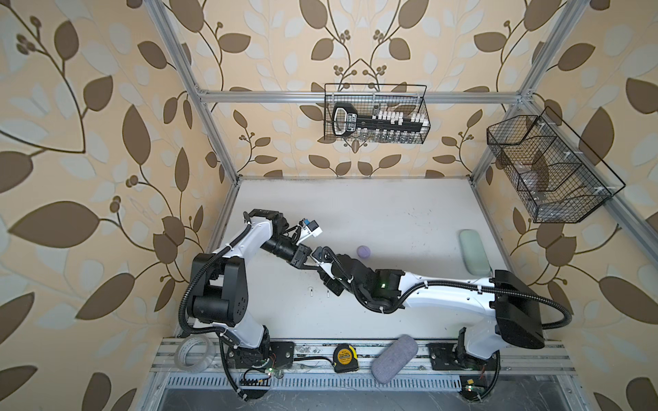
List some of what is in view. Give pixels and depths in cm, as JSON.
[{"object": "purple earbud charging case", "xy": [363, 251], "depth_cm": 96.7}, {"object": "yellow black tape measure", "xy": [345, 356], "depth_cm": 72.5}, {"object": "aluminium frame", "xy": [175, 358], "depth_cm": 71.6}, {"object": "green glasses case", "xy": [476, 258], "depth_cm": 93.9}, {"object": "grey fabric glasses case", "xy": [395, 358], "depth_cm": 71.6}, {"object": "clear tape roll", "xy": [193, 352], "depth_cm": 77.1}]
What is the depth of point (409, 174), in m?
1.251
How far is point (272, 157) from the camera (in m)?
1.166
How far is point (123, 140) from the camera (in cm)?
64.1
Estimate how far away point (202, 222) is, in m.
1.005
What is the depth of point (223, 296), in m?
0.459
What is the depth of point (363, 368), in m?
0.740
